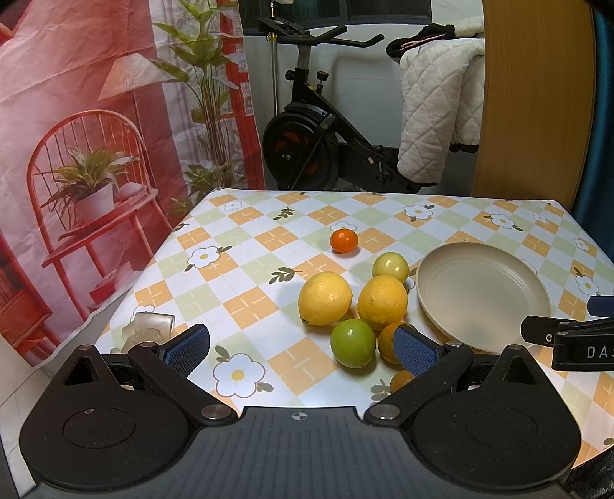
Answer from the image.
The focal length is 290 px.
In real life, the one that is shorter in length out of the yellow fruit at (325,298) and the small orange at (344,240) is the small orange.
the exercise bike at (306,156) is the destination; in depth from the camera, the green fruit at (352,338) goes farther
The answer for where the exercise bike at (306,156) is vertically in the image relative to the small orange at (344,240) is up.
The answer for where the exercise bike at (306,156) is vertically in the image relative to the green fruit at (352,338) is up.
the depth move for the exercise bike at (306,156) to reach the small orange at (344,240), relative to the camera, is closer
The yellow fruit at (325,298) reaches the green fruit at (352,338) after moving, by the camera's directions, 23mm right, 34mm down and 37mm back.
